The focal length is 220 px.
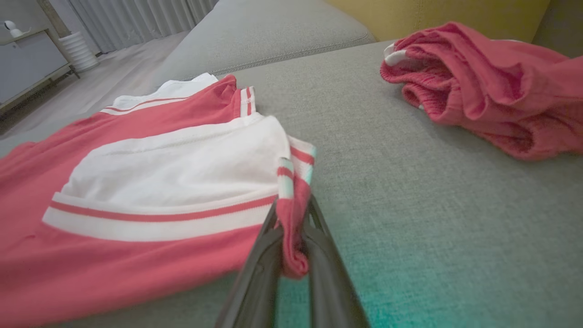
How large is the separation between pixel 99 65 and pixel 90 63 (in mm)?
87

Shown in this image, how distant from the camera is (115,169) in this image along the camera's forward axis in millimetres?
148

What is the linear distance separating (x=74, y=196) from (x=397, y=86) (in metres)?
0.259

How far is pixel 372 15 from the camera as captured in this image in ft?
1.738

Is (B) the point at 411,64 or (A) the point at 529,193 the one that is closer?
(A) the point at 529,193

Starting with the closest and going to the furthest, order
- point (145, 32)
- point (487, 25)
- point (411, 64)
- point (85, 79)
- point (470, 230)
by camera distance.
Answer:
point (470, 230), point (411, 64), point (487, 25), point (85, 79), point (145, 32)

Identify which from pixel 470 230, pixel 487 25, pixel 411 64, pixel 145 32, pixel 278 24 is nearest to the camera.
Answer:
pixel 470 230

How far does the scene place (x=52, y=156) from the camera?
190 mm

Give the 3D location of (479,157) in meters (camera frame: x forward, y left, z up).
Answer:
(0.135, -0.115, 0.015)

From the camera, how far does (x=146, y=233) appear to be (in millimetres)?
117

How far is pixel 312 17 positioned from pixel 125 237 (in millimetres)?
651

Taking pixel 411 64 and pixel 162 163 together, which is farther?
pixel 411 64

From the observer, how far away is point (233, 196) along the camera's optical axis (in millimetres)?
122

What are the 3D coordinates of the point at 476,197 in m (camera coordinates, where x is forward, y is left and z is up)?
(0.119, -0.100, -0.008)

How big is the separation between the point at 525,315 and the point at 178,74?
2.000 ft

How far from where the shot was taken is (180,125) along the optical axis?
188 mm

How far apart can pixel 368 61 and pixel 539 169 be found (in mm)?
199

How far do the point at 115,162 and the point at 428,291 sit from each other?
201mm

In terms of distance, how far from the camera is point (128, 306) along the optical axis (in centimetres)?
10.1

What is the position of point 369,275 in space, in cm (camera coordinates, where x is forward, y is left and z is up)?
(10.3, -3.5, -4.3)

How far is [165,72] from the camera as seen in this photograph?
1.673ft

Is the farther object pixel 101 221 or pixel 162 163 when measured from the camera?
pixel 162 163

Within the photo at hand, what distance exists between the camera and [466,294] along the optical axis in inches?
3.68
